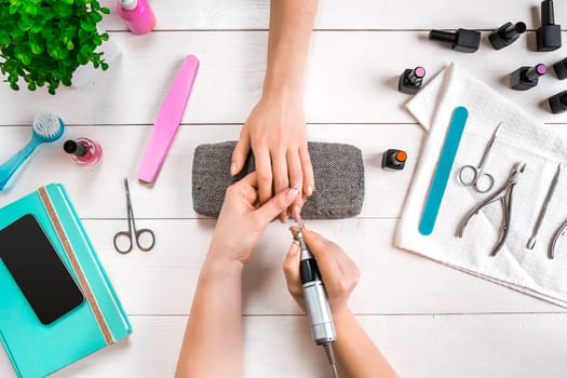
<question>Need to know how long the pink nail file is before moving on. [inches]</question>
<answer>7.1</answer>
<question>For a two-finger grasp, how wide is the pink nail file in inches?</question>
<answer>1.3</answer>
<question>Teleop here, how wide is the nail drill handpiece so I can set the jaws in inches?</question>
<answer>1.0</answer>
